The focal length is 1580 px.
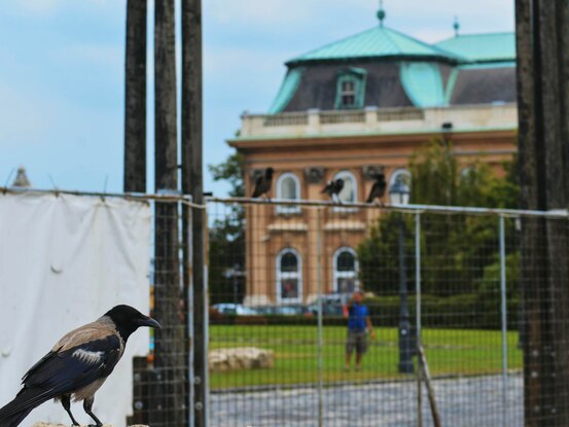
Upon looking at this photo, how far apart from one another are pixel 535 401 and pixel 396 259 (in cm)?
2301

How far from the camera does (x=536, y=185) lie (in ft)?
44.6

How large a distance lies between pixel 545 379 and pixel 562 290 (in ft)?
2.57

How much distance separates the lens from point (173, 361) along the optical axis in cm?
1059

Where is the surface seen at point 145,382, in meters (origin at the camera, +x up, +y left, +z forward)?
(-1.12, 0.93, 10.49)

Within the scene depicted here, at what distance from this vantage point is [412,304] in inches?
1355

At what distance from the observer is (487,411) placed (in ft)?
57.4

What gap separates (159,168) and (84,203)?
2.78 ft

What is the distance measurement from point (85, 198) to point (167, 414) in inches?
62.3

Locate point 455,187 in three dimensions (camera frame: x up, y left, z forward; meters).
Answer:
(1.19, -7.92, 73.12)

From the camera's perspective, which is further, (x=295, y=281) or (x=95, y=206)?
(x=295, y=281)

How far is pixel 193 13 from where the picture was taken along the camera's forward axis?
1103cm

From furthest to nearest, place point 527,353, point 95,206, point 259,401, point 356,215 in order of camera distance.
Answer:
point 356,215 → point 259,401 → point 527,353 → point 95,206

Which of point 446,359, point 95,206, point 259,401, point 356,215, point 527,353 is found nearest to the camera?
point 95,206

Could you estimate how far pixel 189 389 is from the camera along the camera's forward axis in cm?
1063

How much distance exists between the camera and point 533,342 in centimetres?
1349

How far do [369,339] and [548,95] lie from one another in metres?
12.8

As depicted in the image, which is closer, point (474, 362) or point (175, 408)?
point (175, 408)

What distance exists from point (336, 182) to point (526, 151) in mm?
3644

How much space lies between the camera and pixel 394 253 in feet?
180

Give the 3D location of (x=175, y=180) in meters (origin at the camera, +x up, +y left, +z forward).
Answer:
(0.22, 0.74, 10.73)

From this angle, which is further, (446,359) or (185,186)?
(446,359)

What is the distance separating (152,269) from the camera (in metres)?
10.7
